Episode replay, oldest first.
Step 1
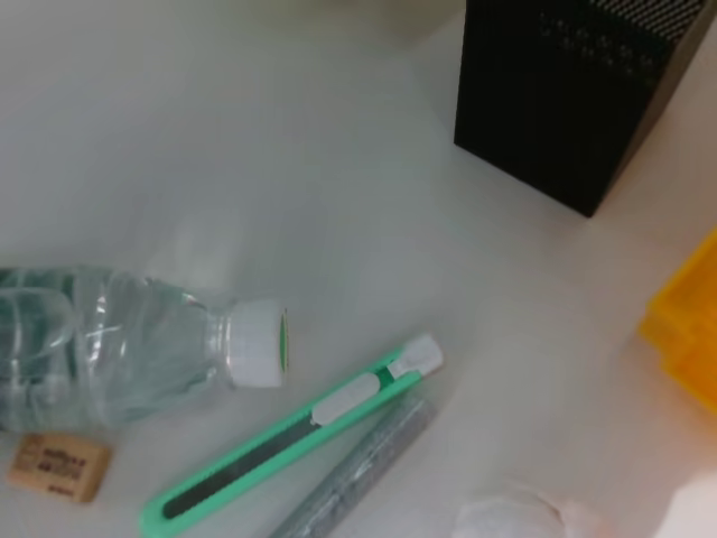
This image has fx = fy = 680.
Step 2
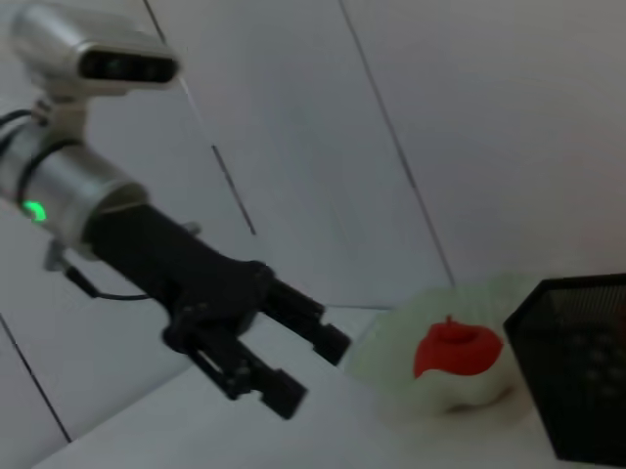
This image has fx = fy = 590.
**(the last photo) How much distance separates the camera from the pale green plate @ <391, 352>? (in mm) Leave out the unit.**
592

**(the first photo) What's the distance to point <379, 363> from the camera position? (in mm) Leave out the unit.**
271

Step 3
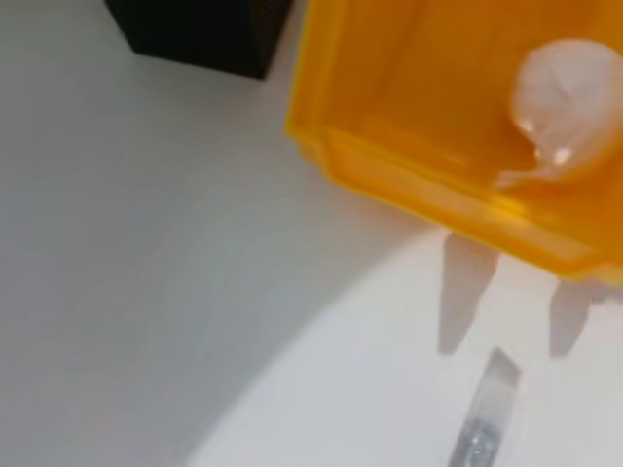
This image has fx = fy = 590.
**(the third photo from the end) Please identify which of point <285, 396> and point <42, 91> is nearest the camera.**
point <285, 396>

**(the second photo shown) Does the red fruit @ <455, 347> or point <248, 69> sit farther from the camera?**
point <248, 69>

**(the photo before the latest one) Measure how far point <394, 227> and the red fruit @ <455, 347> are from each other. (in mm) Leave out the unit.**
257

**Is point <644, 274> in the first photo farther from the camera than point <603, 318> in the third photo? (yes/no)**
Yes

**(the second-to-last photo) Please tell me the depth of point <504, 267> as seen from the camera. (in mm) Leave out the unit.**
636

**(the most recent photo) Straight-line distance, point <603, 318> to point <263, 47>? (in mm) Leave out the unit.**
191

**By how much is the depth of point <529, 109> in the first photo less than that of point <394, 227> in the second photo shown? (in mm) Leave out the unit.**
476

